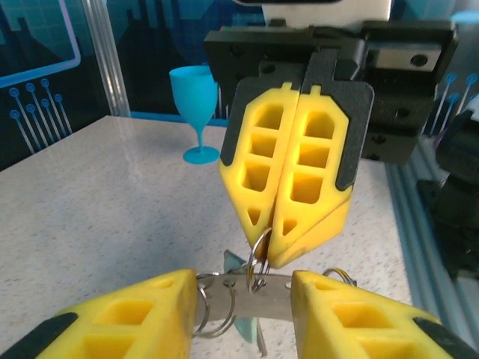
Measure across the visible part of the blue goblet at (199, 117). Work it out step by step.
Physical size ≈ 18.1 cm
Edges: (191, 66), (207, 162)
Size in the image = √((207 - 191)² + (162 - 66)²) = 97 px
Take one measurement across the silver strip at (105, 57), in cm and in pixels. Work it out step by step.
Physical size ≈ 5.1 cm
Edges: (97, 60), (117, 55)
Size in the image = √((117 - 97)² + (60 - 55)²) = 21 px
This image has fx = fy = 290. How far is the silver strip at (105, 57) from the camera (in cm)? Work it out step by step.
Distance from the camera = focal length · physical size / size in the image = 290 · 5.1 / 21 = 70.4 cm
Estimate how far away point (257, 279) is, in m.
0.11
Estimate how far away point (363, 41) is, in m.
0.11
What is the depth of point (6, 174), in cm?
54.9
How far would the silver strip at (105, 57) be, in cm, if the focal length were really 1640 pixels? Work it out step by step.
Distance from the camera = focal length · physical size / size in the image = 1640 · 5.1 / 21 = 398.3 cm
